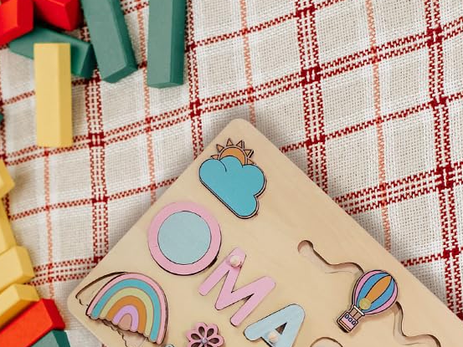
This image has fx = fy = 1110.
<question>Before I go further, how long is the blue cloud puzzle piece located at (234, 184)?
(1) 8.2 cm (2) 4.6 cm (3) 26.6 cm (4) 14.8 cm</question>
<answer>2</answer>
